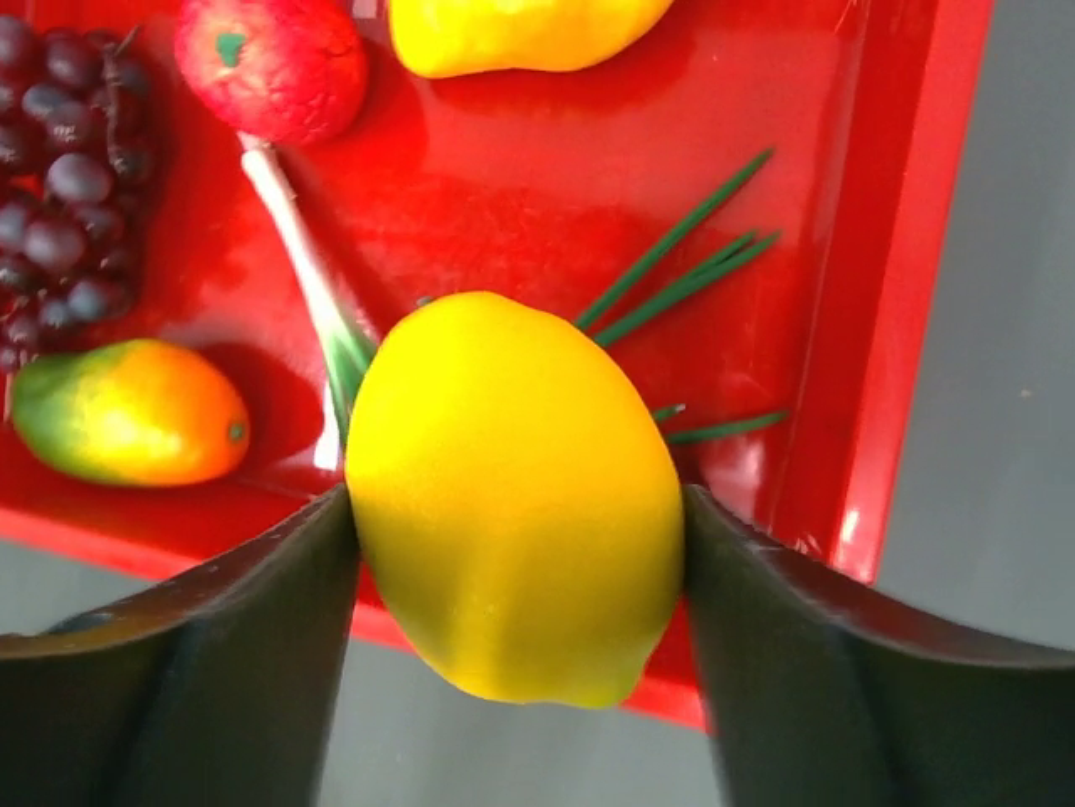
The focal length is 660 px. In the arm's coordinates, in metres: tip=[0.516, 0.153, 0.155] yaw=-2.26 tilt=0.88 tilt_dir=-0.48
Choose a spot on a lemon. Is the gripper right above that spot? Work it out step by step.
Lemon: at (513, 483)
Where the gripper would land: (520, 498)
Gap right in the picture ~ 0.006 m
Gap up in the picture ~ 0.008 m
Picture right, in the arm's axes = (cos(yaw), sin(yaw)) = (cos(-2.26), sin(-2.26)) = (-0.636, -0.772)
Picture up, in the arm's axes = (-sin(yaw), cos(yaw)) = (0.772, -0.636)
Move = gap right * picture right + gap up * picture up = 0.006 * (-0.636, -0.772) + 0.008 * (0.772, -0.636) = (0.002, -0.010) m
Target = tip + move = (0.516, 0.153) + (0.002, -0.010) = (0.518, 0.143) m
Length of the move = sqrt(0.002**2 + (-0.010)**2) = 0.010 m
Lined up (within 0.02 m)? 0.010 < 0.02, so yes
